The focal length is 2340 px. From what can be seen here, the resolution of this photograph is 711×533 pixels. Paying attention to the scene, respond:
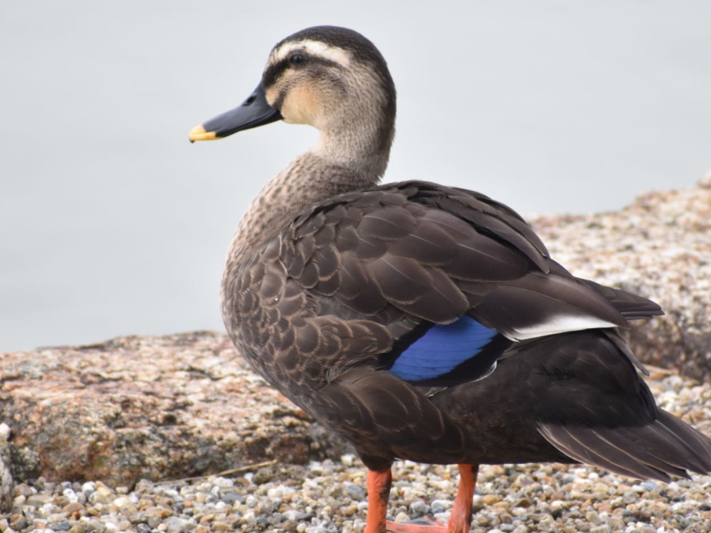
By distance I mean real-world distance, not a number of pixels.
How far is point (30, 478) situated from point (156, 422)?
497mm

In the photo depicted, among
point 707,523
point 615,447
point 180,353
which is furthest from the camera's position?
point 180,353

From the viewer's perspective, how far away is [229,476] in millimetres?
7954

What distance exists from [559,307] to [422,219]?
0.70m

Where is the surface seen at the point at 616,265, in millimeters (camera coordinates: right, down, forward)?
(1081, -6, 9689)

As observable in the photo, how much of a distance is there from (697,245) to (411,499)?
281cm

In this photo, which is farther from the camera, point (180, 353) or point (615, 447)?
point (180, 353)

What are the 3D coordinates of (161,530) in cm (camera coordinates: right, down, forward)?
(-59, 81, 719)

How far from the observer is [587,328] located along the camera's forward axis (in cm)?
595

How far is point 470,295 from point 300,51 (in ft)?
6.36

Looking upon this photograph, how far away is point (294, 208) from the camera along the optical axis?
7.67 metres

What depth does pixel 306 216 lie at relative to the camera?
689cm

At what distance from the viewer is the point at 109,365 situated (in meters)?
8.66

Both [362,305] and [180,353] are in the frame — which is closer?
[362,305]

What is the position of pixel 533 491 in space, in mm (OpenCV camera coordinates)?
(595, 750, 7803)

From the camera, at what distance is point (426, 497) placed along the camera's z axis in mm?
7875

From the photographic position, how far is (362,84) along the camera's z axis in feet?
25.4

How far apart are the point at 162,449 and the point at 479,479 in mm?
1098

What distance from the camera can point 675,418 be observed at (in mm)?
6185

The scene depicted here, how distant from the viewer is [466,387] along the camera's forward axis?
6020 mm

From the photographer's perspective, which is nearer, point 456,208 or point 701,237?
point 456,208

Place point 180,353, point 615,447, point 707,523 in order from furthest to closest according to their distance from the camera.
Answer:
point 180,353 → point 707,523 → point 615,447

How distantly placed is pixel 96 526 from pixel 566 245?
3.66 meters
